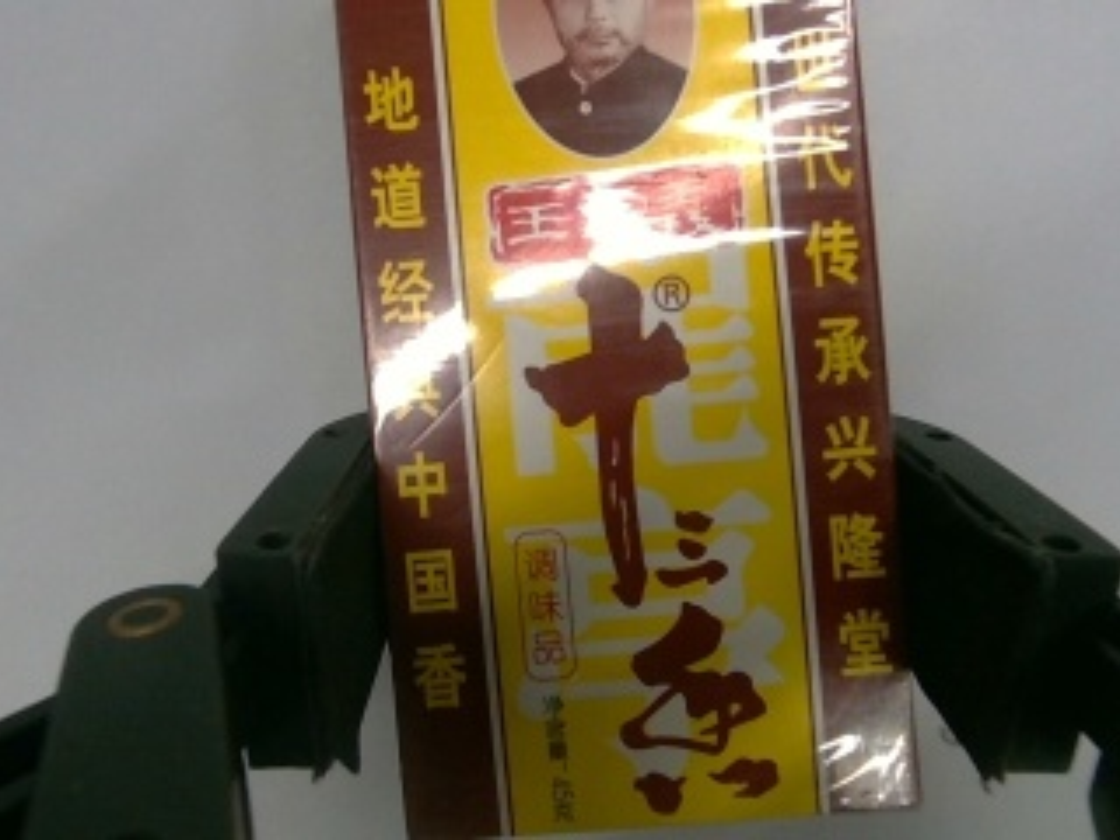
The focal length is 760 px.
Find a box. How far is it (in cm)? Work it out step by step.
Pixel: (614, 236)
Endpoints: (375, 425), (884, 382)
Apparent span = √((884 - 375)² + (425 - 382)²) = 511 px
Actual span ≈ 5.3 cm
Depth = focal length × actual span / apparent span = 760 × 5.3 / 511 = 7.9 cm
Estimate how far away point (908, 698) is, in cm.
7.7
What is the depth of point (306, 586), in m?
0.061
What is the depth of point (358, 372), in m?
0.113
